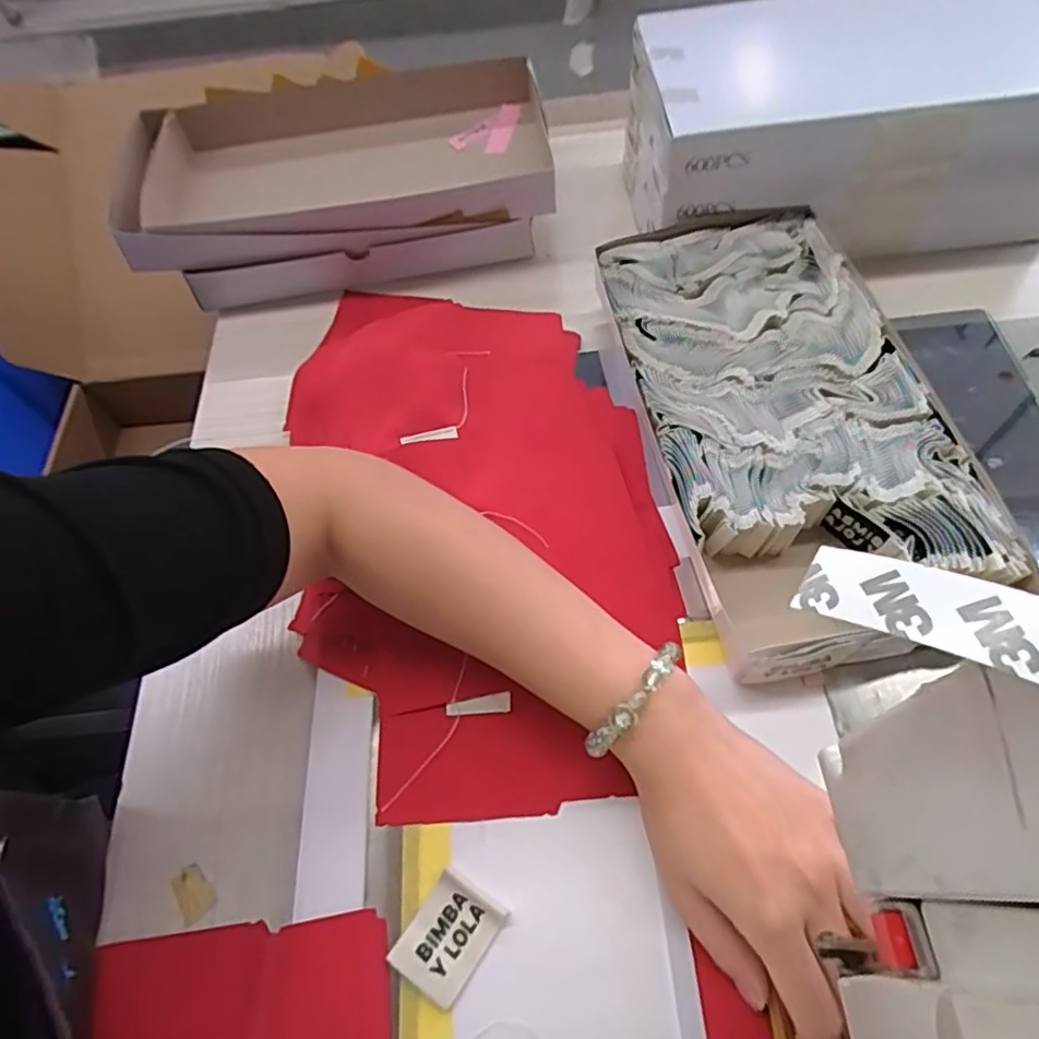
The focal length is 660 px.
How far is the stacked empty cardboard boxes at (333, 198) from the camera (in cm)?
57.1
